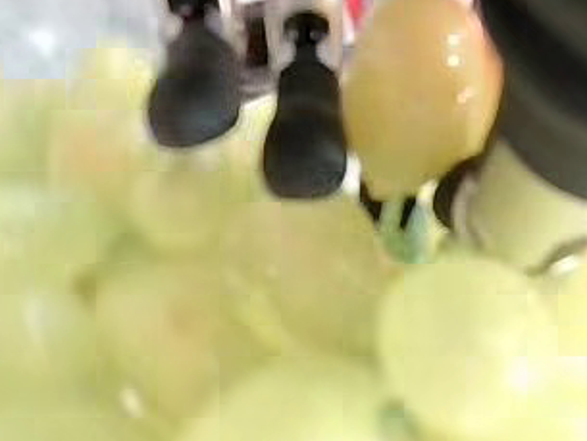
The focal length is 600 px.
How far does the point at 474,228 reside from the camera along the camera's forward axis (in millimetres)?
101

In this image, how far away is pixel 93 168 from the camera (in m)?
0.113

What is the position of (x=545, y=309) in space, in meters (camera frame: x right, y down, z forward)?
(0.042, 0.015, 0.098)

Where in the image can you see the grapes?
(247, 411)

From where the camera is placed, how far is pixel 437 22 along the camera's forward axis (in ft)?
0.372

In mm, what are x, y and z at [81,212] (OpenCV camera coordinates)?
(-36, -2, 109)

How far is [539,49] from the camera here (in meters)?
0.062

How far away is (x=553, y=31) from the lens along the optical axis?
0.059 m

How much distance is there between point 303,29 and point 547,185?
0.232 ft

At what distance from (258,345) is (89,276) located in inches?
1.20

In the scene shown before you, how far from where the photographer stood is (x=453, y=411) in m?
0.091

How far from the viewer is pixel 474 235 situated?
0.102 meters

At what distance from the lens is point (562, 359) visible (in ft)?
0.325

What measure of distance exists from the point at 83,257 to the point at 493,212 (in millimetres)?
68

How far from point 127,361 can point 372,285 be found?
0.133 ft
